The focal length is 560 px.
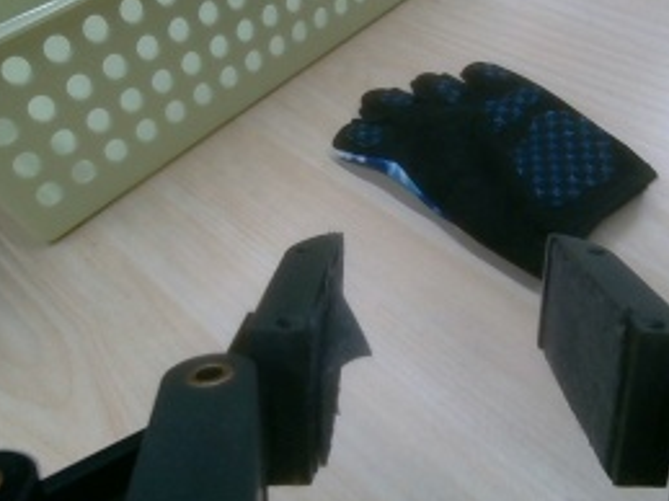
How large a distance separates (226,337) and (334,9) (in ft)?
0.579

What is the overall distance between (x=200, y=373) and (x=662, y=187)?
8.21 inches

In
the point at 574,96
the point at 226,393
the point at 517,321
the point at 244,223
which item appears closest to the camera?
the point at 226,393

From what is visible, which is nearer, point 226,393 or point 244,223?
point 226,393

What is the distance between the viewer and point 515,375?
0.570ft

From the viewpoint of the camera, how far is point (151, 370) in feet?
0.645

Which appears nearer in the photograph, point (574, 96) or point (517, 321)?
point (517, 321)

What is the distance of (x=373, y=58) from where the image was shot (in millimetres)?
292

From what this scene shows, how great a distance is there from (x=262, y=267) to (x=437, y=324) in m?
0.070

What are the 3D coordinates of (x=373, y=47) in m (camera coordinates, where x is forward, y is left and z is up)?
(0.298, -0.021, 0.108)

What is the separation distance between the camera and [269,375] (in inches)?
2.76

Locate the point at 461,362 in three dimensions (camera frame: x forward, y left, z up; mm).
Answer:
(180, -41, -36)

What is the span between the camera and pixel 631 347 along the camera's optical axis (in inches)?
2.65

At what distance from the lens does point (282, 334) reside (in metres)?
0.069

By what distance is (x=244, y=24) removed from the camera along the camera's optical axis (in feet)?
0.810

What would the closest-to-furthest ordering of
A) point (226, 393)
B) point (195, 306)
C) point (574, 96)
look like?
point (226, 393)
point (195, 306)
point (574, 96)

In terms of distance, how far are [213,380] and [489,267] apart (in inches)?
5.98

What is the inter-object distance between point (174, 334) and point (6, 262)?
8.6 cm

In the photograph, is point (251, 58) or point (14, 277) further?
point (251, 58)

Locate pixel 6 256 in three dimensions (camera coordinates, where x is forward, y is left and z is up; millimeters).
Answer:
(240, 132, -2)

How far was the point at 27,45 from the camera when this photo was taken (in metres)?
0.190

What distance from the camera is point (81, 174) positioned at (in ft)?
0.754

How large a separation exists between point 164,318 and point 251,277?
3.4 cm
